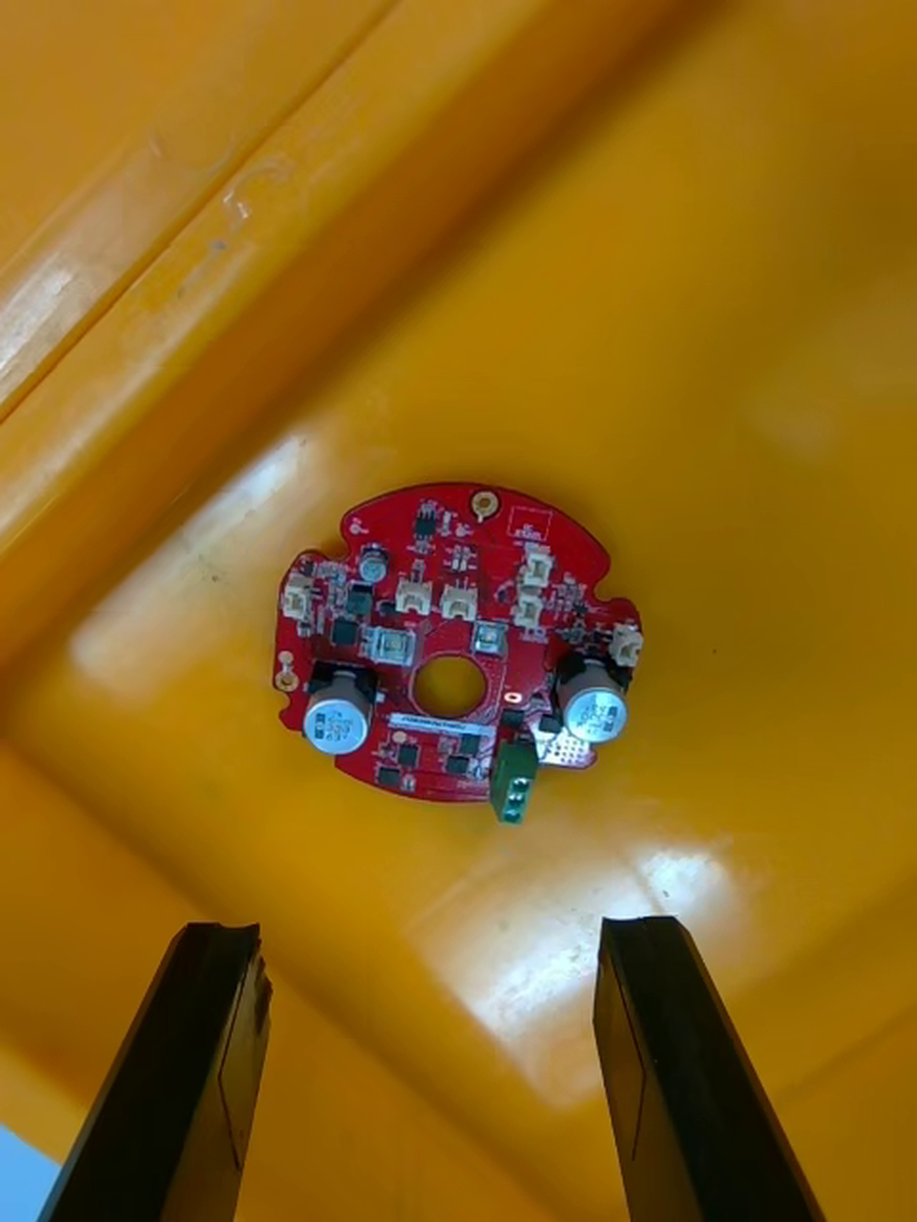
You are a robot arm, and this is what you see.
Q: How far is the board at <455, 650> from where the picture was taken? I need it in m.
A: 0.190 m
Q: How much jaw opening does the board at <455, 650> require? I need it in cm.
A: 8.7 cm
